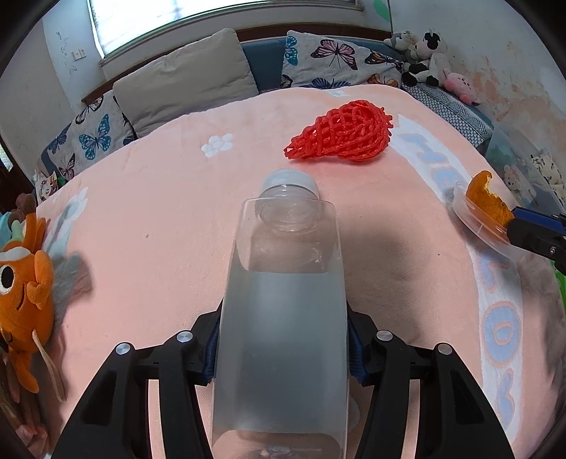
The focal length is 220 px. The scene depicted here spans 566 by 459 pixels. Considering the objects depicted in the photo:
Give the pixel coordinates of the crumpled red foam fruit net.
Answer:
(340, 136)

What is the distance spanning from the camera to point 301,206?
0.110 metres

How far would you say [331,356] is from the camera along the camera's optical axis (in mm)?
73

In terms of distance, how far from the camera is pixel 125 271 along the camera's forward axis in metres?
0.147

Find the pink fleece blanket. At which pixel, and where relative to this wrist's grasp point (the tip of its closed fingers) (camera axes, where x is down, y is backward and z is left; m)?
(159, 230), offset (-0.044, -0.035, 0.105)

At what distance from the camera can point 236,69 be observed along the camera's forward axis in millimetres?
668

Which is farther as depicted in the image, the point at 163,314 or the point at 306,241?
the point at 163,314

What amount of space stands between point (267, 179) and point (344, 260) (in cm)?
7.2

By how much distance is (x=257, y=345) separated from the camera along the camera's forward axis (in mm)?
75

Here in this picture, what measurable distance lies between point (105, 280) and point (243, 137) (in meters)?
0.207

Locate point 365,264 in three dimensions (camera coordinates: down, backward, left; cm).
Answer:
(1.6, -13.4, -5.4)

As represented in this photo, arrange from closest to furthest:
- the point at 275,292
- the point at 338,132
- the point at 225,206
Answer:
the point at 275,292
the point at 338,132
the point at 225,206

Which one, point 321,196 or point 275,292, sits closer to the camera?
point 275,292

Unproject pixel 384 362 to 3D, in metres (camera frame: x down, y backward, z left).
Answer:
(0.043, -0.062, -0.036)

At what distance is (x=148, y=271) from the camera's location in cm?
14.5

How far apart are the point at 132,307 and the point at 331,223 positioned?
15.2 cm

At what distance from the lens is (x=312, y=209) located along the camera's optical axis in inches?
4.33

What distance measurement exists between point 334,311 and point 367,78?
1.053 m

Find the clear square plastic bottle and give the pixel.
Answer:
(283, 318)

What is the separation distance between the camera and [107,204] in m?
0.196

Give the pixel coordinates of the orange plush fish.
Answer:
(21, 282)
